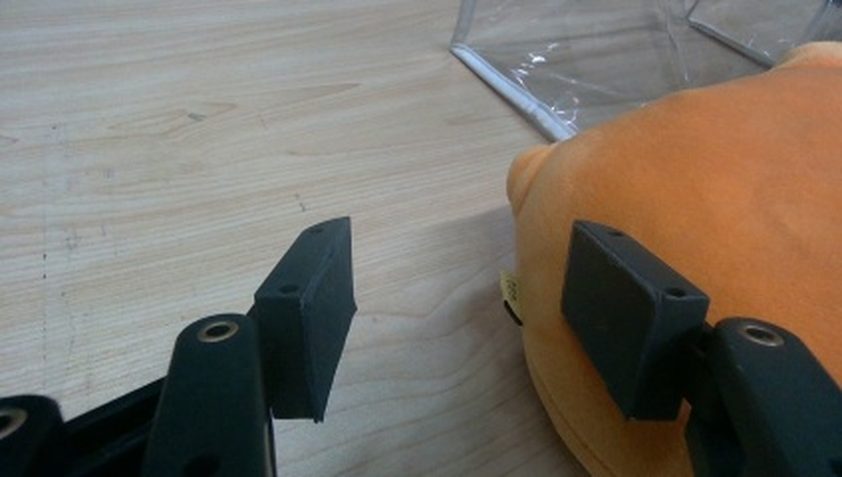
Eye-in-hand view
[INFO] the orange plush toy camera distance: 102 millimeters.
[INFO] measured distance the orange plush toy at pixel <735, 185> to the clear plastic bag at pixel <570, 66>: 235 millimeters.
